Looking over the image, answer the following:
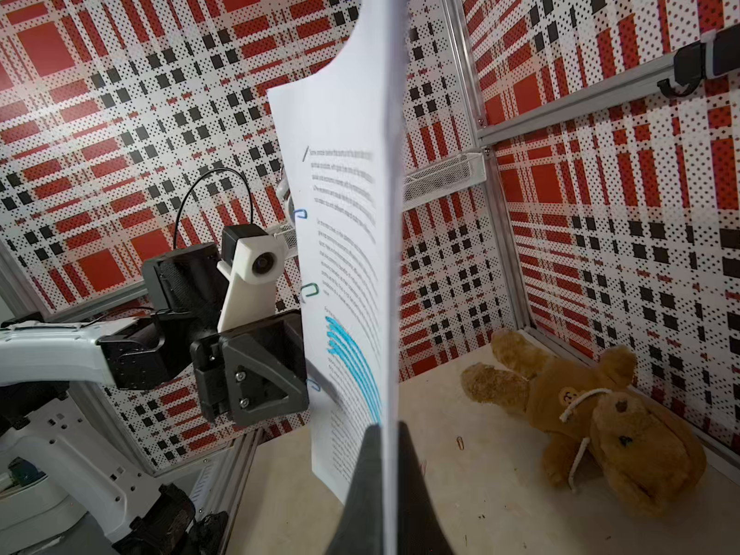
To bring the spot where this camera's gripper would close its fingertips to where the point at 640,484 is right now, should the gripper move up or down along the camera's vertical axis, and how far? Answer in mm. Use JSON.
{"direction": "down", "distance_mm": 178}

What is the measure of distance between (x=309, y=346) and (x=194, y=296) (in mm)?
198

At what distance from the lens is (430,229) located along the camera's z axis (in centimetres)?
75.8

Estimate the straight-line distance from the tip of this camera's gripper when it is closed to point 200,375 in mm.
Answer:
210

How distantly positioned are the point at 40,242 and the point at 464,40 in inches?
38.07

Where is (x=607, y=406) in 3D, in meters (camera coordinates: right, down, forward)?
(0.309, 0.157, 0.392)

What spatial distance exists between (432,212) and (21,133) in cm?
83.9

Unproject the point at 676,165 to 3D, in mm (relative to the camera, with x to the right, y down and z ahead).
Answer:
(358, -122, 343)

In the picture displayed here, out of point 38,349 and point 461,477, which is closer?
point 38,349

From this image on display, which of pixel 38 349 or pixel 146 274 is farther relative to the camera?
pixel 38 349

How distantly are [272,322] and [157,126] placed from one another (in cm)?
58.8

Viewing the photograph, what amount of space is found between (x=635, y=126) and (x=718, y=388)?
1.152ft

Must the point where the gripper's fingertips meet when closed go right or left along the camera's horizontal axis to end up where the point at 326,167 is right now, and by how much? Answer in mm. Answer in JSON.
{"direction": "left", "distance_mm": 21}

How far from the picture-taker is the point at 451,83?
0.692 metres

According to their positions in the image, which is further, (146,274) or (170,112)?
(170,112)

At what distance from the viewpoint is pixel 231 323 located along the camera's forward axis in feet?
0.899

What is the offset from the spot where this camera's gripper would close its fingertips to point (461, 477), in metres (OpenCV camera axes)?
(0.144, 0.249, 0.401)

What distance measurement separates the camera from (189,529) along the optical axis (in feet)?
1.883

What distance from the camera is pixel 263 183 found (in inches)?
27.06

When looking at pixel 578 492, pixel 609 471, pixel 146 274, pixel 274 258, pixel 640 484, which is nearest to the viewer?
pixel 274 258

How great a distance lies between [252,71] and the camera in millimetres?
636

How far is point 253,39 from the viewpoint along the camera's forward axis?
623 mm

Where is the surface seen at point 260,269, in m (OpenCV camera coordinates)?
(-0.089, -0.006, 0.259)

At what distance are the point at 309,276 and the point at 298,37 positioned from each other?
66.4 cm

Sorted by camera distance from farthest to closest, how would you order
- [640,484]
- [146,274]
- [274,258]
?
[640,484] → [146,274] → [274,258]

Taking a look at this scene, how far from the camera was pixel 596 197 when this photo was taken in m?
0.470

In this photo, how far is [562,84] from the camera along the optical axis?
449mm
